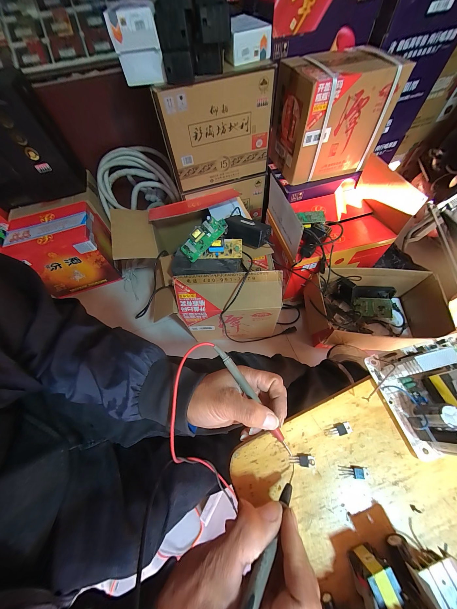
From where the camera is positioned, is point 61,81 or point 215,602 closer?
point 215,602

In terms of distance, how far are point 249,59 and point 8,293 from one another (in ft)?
2.895

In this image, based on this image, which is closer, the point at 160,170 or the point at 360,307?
the point at 360,307

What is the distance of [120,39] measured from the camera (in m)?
0.499

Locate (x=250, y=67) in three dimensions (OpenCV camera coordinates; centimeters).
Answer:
(6.4, -70.4, 61.2)

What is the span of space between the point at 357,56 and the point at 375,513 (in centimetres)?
109.3

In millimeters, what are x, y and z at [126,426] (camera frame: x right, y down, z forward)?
(-162, 195, 329)

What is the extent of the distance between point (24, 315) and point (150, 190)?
1132mm

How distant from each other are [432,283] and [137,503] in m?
1.031

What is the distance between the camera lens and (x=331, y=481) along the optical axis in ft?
0.705

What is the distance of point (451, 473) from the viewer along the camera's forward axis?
0.212 m

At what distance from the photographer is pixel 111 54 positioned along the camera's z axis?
703 millimetres

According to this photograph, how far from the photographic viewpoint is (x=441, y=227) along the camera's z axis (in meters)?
0.881

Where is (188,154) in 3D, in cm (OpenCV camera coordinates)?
(-14.2, -53.4, 73.3)

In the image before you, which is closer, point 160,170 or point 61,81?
point 61,81

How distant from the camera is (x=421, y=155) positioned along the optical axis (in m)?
1.130

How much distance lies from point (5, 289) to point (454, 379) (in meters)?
0.484

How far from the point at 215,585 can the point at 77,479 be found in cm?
28.6

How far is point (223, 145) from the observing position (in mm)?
751

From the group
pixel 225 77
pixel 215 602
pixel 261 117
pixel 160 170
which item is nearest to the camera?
pixel 215 602

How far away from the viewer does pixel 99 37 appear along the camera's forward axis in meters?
0.716

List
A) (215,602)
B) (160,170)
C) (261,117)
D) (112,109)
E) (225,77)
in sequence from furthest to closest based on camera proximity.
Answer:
(160,170) → (112,109) → (261,117) → (225,77) → (215,602)

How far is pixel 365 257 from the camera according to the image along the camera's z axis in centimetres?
77.6
